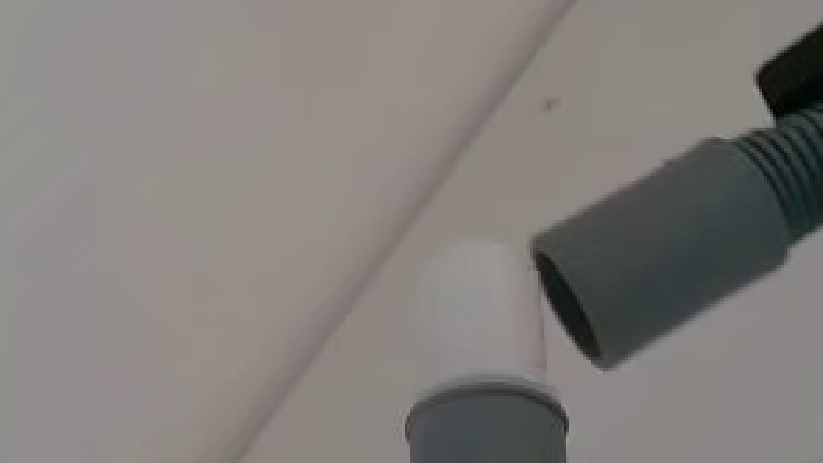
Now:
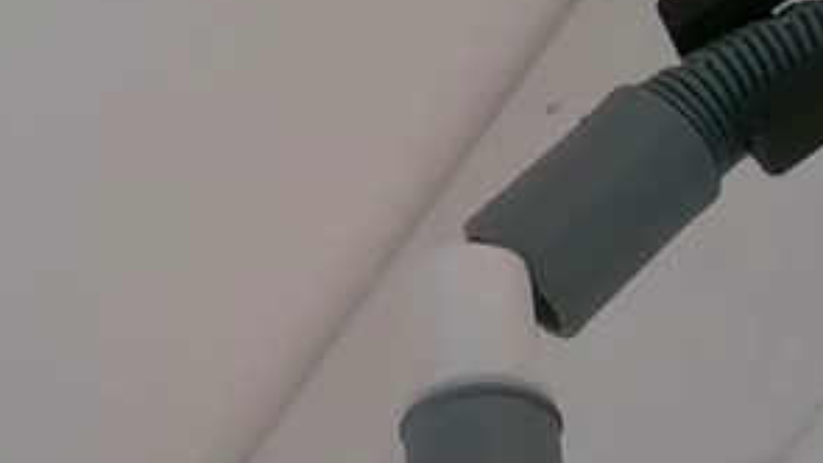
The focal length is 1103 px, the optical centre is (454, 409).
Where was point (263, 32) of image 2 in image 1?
[263, 19]
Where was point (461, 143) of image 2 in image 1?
[461, 136]
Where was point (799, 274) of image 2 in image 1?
[803, 268]
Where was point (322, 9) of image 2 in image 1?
out of view
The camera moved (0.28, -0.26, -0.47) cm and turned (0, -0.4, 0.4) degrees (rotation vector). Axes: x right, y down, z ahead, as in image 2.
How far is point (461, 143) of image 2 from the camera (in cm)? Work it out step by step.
In image 1: (461, 136)
Lens distortion: small
With the camera's turn undone = (461, 136) rotated by (0, 0.4, -0.4) degrees = (467, 136)
Parallax in y = 136 - 143 = -7 px, too small to triangulate
Estimated depth ≈ 53.5 cm
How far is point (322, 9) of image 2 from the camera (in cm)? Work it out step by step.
In image 1: out of view, so can't triangulate
Estimated depth ≈ 46.5 cm
